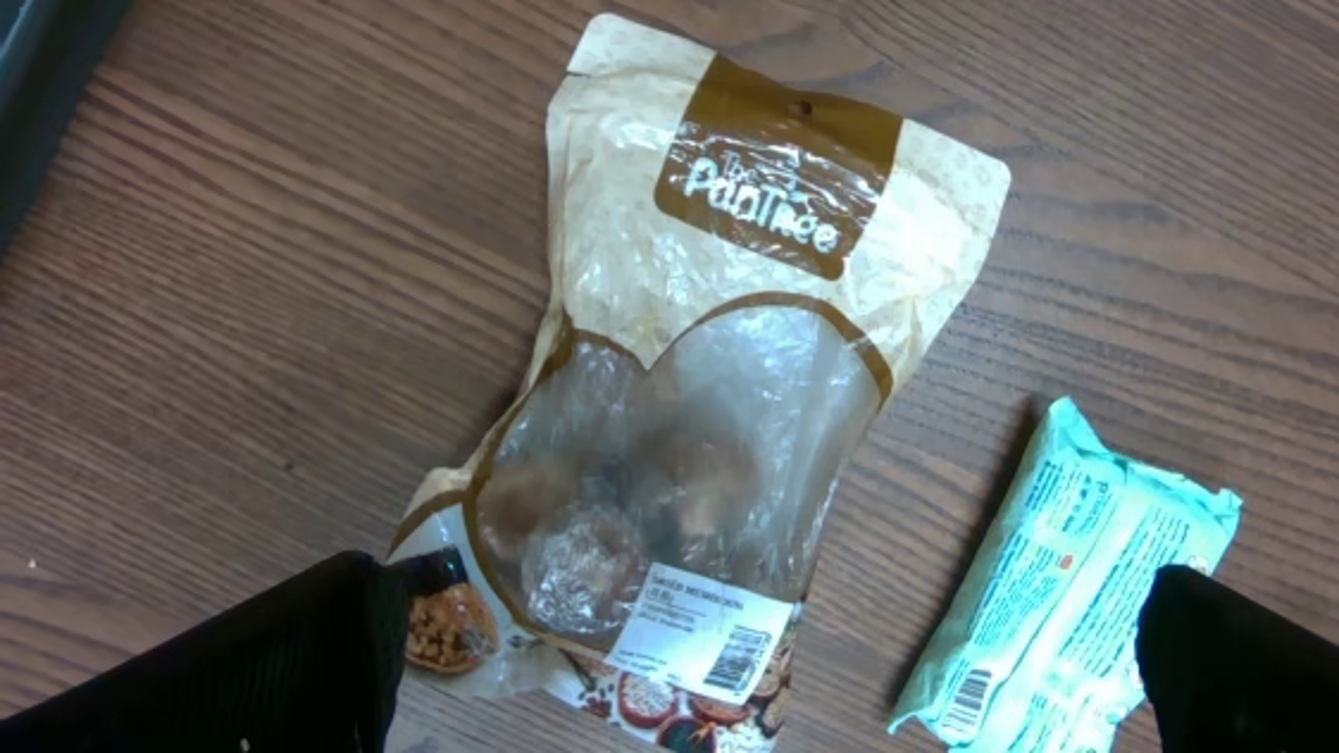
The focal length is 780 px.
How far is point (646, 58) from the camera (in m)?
0.260
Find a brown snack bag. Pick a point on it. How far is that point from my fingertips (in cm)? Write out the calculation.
Where the fingertips would meet: pixel (758, 599), depth ~ 9.5 cm
Brown snack bag: pixel (775, 218), depth ~ 25.2 cm
Ahead = object depth - fingertip depth = 25.2 - 9.5 = 15.7 cm
Right of the fingertips ~ 0.4 cm
Down from the fingertips ~ -6.9 cm
Distance = sqrt(ahead**2 + right**2 + down**2) = sqrt(15.7**2 + 0.4**2 + (-6.9)**2) = 17.2 cm
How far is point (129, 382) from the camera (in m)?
0.257
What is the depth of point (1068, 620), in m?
0.259
